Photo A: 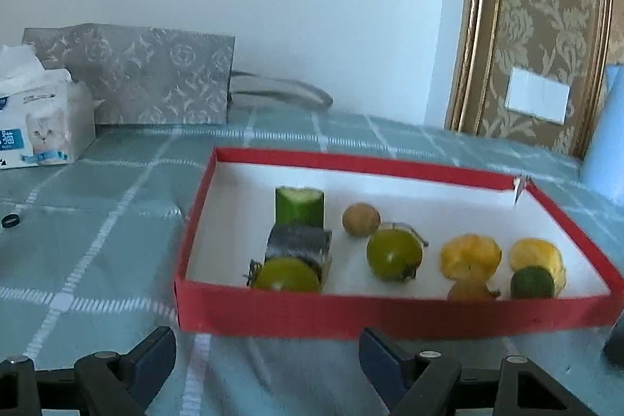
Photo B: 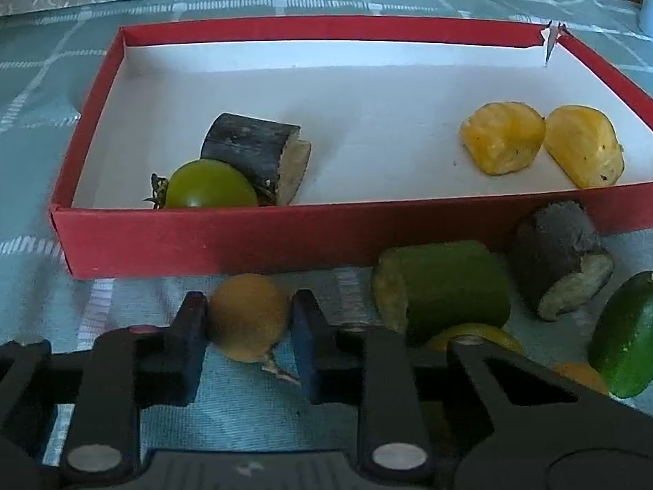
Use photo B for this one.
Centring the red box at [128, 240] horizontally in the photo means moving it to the right.
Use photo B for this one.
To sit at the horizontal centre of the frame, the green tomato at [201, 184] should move right.
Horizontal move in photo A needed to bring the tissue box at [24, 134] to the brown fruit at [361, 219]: right.
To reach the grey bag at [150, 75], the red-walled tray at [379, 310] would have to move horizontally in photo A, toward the left.
